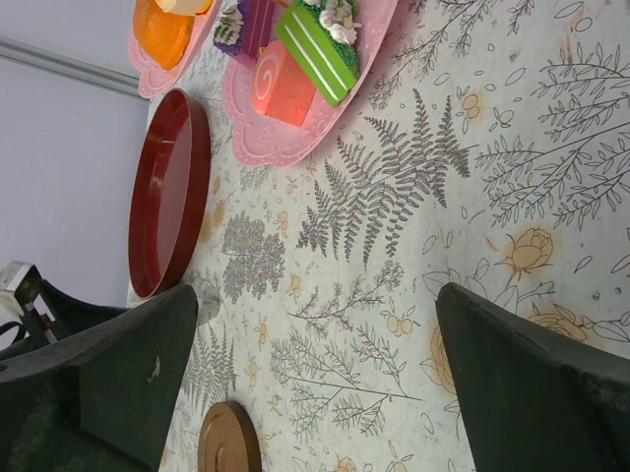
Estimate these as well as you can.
Which is nearest the camera out of point column 383, row 344 and point column 573, row 394? Format: JSON
Answer: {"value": "point column 573, row 394"}
Depth to point column 352, row 246, please. Report lengths in mm. A rough figure will do. Format: JSON
Answer: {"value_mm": 277}
How much distance lies between point column 352, row 246 and point column 116, row 391, point to point? Report lengths in mm. A rough figure will do. Format: JSON
Answer: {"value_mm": 200}
What is the distance between the camera and point column 539, row 147? Report lengths in mm. A rough figure will do. Format: JSON
Answer: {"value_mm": 183}
Could you estimate how far point column 130, row 220 is from the camera? Report lengths in mm. A rough figure will do. Format: JSON
Answer: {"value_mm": 716}
When you look at this photo, can you tell me which of the two, point column 116, row 391 or point column 100, row 275, is positioned farther away from the camera that took it? Format: JSON
Answer: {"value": "point column 100, row 275"}
Can you estimate how far point column 130, row 220 is from point column 539, row 147? Report lengths in mm. A rough figure will do. Format: JSON
Answer: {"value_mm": 670}
